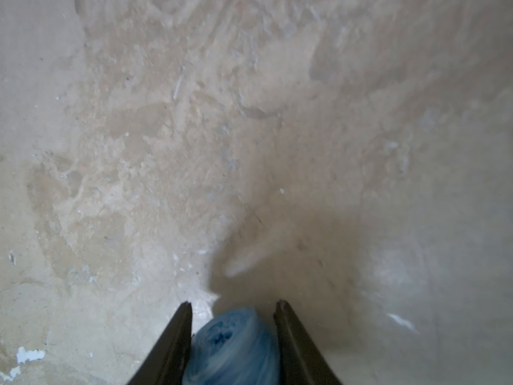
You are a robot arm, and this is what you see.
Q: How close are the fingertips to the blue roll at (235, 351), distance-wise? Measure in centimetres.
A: 1.6 cm
